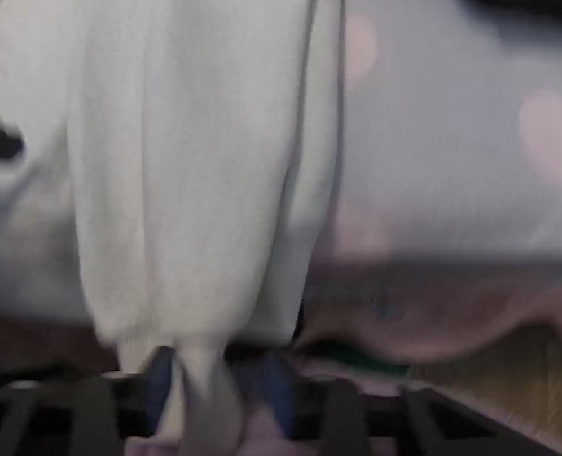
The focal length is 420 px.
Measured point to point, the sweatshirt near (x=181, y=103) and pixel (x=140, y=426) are 161 mm apart.
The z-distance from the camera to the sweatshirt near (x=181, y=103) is 202 mm.
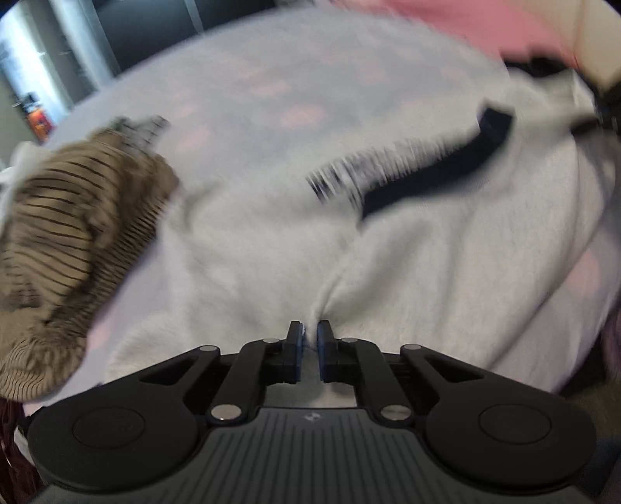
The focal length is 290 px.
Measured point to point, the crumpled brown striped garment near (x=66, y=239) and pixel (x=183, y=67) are 813 mm apart.
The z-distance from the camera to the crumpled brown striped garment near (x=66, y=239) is 217 mm.
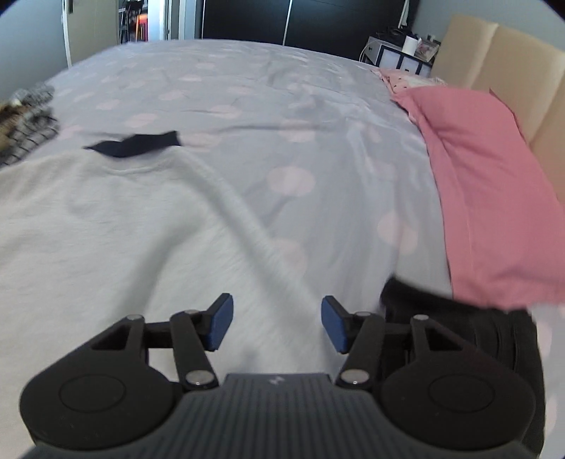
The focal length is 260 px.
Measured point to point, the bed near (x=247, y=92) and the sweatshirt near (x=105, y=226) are 501 mm apart.
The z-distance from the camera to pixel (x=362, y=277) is 303 mm.
